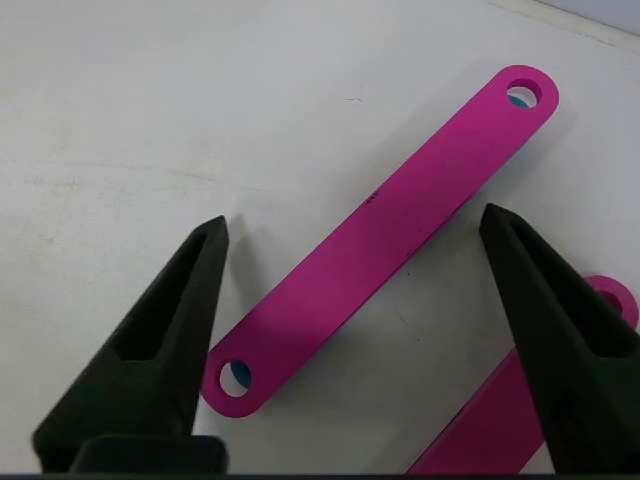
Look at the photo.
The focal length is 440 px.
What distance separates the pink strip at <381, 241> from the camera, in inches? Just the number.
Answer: 4.6
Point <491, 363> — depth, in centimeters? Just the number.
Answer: 11.6
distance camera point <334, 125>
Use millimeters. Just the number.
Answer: 137
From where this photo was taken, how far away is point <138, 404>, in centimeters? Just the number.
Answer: 6.9
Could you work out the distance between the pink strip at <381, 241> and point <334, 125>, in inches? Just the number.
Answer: 1.7
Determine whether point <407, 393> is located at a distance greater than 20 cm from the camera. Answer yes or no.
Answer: No
